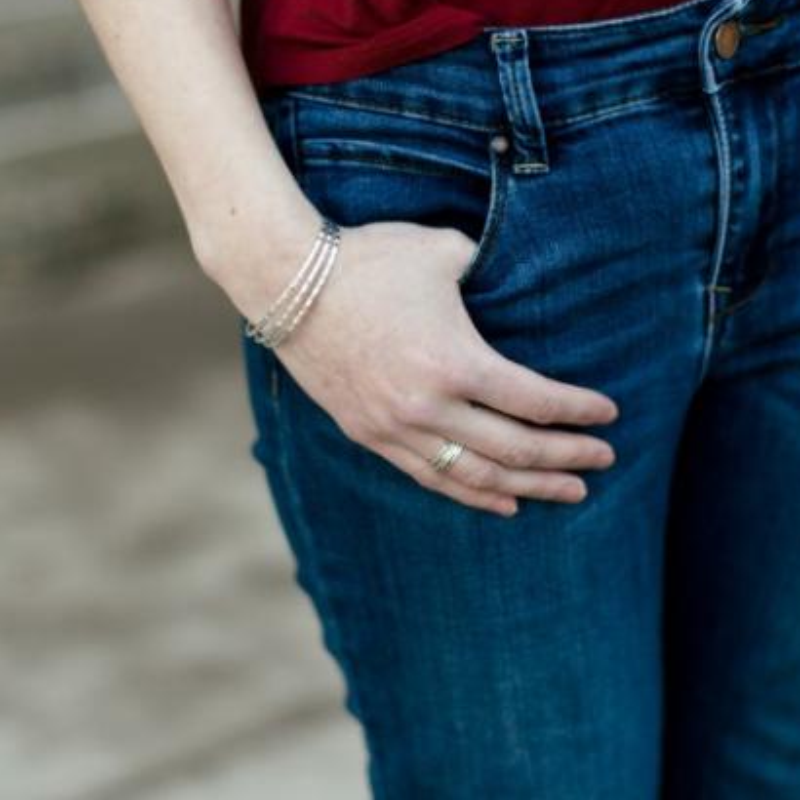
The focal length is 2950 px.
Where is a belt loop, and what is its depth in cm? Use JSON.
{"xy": [520, 100], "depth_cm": 111.0}
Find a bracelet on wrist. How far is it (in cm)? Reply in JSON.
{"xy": [297, 289], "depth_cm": 111.0}
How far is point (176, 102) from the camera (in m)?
1.116
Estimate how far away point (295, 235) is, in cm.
110.6
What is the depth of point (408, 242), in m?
1.110
